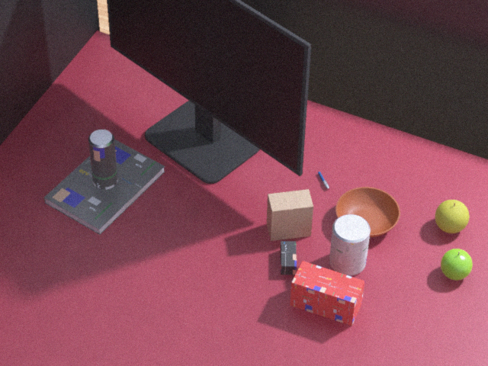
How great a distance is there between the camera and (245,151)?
2817 mm

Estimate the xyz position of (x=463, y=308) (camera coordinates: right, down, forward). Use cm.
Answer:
(43.1, 24.7, 254.8)

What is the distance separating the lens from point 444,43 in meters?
2.903

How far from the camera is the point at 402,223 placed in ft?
8.841

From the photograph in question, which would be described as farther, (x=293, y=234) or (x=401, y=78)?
(x=401, y=78)

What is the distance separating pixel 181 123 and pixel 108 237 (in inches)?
13.93

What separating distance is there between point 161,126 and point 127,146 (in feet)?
0.324

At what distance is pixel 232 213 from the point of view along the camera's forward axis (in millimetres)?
2709

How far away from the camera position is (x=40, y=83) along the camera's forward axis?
2914 millimetres

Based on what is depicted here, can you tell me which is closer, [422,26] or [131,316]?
[131,316]

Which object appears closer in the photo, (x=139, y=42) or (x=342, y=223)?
(x=342, y=223)

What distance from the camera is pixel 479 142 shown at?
3062 millimetres

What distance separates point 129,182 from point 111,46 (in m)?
0.346

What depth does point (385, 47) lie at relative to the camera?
2989 millimetres

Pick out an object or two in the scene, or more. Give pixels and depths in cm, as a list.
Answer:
- box [326,293]: 247.7 cm

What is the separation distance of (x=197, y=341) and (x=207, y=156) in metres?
0.483

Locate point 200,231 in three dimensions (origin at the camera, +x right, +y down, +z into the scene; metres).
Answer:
(-0.089, 0.100, 2.673)

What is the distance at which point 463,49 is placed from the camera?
2893 millimetres
